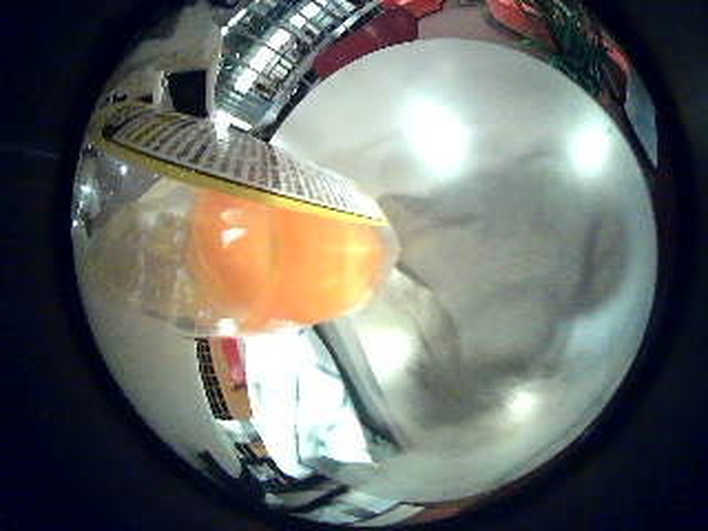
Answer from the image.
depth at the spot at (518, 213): 7 centimeters
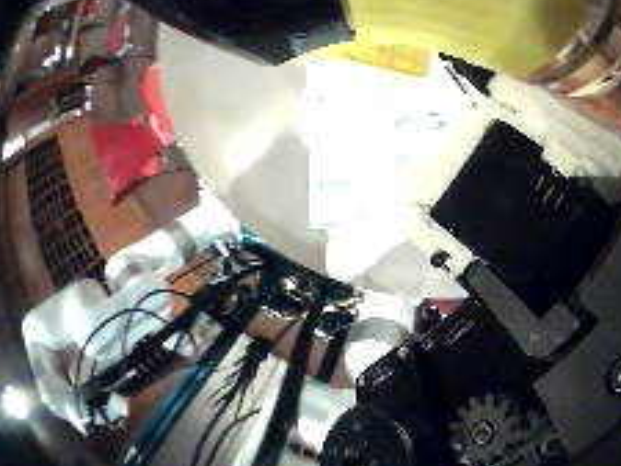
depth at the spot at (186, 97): 33 centimeters
